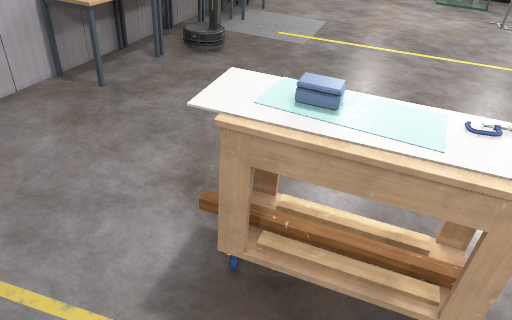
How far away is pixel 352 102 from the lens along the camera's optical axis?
175.8 cm

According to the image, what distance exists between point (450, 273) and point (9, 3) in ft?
13.04

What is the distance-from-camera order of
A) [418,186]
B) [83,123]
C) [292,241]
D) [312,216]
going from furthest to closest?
[83,123] → [312,216] → [292,241] → [418,186]

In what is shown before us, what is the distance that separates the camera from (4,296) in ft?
6.04

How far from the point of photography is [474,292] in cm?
156.5

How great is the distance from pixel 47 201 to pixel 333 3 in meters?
7.42

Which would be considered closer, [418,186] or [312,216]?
[418,186]

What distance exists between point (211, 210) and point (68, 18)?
3.08m

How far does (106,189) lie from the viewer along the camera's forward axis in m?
2.56

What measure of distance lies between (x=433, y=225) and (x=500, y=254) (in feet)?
3.55

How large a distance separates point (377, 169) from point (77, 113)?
285.8cm

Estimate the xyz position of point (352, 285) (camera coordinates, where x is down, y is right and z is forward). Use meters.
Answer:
(0.602, 0.463, 1.833)

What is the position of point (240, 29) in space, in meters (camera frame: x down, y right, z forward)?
(-2.048, -0.243, 5.996)

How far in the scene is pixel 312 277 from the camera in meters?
1.86

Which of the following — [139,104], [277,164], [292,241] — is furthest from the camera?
[139,104]

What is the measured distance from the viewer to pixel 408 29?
6758 millimetres

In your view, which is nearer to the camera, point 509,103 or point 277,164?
point 277,164

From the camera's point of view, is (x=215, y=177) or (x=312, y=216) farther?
(x=215, y=177)

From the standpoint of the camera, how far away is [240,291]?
77.21 inches

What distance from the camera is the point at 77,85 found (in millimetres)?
3871

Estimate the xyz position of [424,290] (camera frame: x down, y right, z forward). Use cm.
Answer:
(61.5, 79.4, 180.1)

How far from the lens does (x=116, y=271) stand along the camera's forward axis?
2.01 meters

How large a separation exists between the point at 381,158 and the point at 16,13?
3.59 meters
